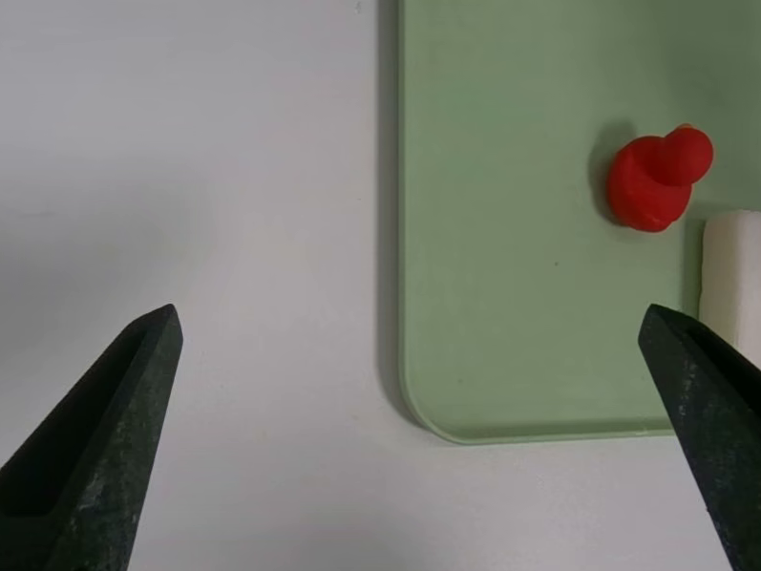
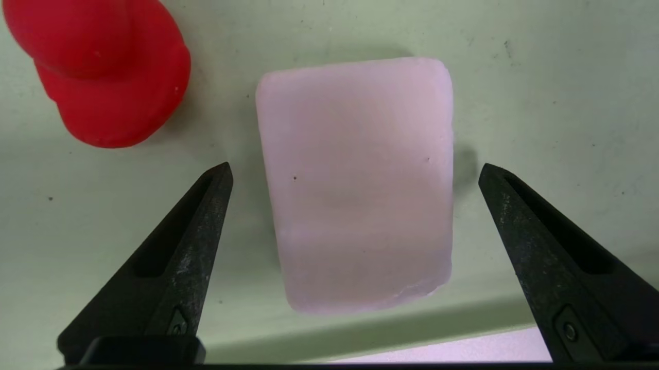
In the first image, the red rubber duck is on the right.
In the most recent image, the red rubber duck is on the left.
